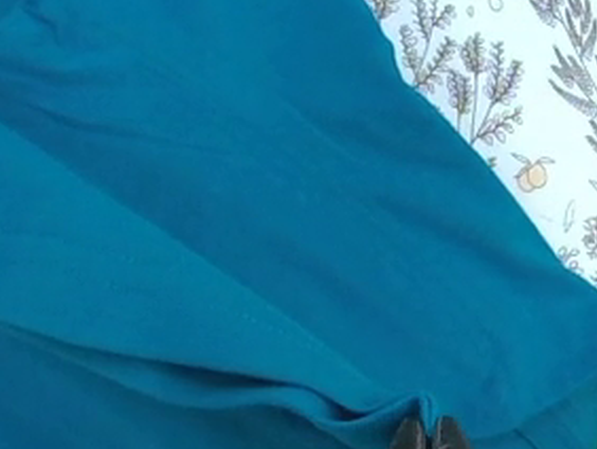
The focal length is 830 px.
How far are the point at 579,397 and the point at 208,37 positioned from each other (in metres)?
0.191

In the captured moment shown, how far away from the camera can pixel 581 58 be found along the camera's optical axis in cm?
33.8

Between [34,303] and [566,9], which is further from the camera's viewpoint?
[566,9]

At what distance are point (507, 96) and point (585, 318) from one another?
93 millimetres

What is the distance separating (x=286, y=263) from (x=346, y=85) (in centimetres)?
6.7

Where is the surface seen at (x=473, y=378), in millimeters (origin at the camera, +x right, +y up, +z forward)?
(65, -57, 304)

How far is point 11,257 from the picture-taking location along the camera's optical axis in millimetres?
259

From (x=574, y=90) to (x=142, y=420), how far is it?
21.2 centimetres

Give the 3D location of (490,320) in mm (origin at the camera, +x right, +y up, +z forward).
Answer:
(73, -36, 308)

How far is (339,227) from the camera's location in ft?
0.989

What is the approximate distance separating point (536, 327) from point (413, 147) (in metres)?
0.084

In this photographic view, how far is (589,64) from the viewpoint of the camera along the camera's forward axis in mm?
339

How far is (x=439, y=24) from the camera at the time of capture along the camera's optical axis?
32.5 centimetres

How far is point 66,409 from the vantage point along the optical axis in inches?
10.29

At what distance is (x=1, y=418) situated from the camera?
26.5 centimetres

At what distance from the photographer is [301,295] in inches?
11.67

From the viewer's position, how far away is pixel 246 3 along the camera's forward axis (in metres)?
0.300

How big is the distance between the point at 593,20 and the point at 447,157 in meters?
0.096

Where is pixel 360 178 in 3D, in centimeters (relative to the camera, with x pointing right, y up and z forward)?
(2.3, 1.6, 30.4)

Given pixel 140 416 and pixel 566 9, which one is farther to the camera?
pixel 566 9
